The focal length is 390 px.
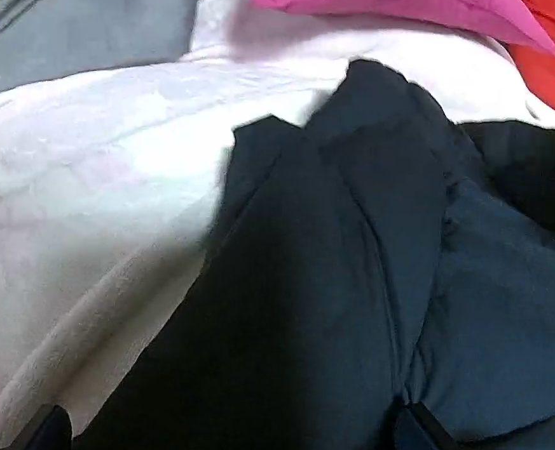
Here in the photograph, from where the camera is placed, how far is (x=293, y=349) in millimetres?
99

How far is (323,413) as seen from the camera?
0.091m

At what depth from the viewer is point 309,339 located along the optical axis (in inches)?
3.95

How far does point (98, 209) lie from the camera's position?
0.199 meters

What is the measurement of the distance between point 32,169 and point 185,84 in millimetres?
161

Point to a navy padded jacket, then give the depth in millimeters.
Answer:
[516,343], 105 millimeters

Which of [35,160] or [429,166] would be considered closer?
[429,166]

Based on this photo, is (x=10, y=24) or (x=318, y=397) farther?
(x=10, y=24)

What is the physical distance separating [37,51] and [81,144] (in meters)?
0.178

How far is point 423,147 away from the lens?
0.165m

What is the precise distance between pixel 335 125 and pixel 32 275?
6.43 inches

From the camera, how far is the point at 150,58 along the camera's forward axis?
36.7cm

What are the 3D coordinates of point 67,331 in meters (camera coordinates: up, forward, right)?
(-0.041, 0.138, -0.085)

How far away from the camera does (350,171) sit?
139 millimetres

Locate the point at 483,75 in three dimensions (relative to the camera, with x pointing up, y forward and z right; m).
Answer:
(0.185, 0.393, 0.245)

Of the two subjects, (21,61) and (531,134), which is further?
(21,61)

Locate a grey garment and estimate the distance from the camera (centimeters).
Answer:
(97,0), 34.4 centimeters

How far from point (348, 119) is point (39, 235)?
169mm

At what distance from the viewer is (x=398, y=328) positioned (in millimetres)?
106
